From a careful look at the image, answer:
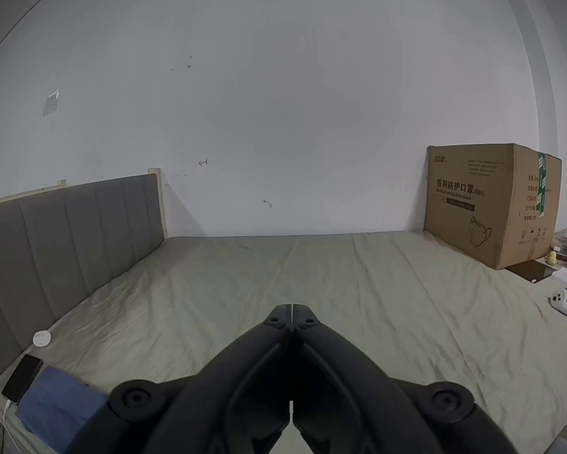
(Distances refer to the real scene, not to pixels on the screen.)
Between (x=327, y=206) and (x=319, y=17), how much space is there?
3.520 feet

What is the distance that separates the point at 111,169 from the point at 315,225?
1272 mm

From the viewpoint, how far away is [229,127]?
1054 millimetres

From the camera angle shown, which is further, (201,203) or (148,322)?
(201,203)

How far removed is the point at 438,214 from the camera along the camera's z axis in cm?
104.1

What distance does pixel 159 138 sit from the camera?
41.81 inches

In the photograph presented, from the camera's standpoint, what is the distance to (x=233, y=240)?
1111 mm

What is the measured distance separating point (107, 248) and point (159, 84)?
3.011 feet

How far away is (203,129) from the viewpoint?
105.6 cm

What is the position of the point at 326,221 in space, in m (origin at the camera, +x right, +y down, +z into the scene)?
(0.227, -0.030, 1.189)

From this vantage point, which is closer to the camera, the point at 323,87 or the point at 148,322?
the point at 148,322

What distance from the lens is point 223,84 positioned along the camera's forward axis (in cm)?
98.9

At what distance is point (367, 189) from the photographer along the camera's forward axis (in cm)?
114.4

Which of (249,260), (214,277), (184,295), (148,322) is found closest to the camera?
(148,322)

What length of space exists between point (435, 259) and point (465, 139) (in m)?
0.887

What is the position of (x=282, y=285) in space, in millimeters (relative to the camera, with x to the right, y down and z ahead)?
(-5, 180, 689)

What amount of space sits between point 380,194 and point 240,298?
92.2cm

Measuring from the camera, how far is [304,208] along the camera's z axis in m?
1.170

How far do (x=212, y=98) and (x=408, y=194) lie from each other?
1.193m

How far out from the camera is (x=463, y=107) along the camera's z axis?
97.8cm

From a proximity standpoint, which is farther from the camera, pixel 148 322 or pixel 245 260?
pixel 245 260

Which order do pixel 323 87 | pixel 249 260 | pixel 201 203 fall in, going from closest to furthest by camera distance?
1. pixel 249 260
2. pixel 323 87
3. pixel 201 203

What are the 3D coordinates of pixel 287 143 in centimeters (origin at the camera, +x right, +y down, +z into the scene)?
(1.7, -41.6, 107.9)
